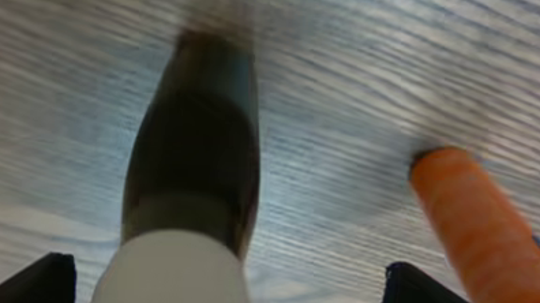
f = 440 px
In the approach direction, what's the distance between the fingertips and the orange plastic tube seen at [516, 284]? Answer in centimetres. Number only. 2
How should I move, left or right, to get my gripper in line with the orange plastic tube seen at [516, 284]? right
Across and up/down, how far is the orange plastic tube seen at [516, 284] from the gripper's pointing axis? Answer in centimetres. 8 right; 2 down
